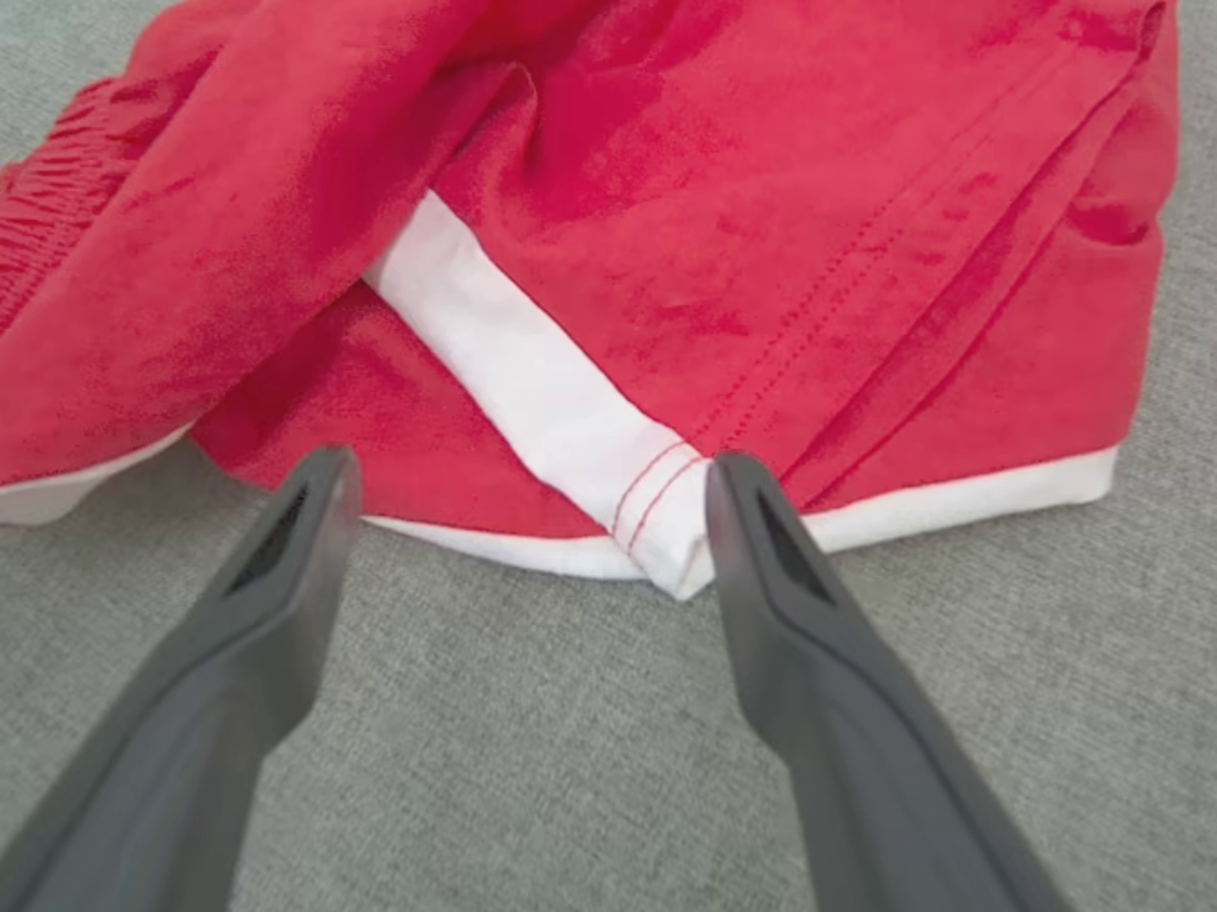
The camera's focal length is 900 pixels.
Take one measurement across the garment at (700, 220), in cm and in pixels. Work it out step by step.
Physical size ≈ 20.5 cm
Edges: (27, 157), (1157, 264)
Apparent size = √((1157 - 27)² + (264 - 157)²) = 1135 px
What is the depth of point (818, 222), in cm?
16.3
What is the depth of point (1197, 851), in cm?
13.1
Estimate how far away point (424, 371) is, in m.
0.171
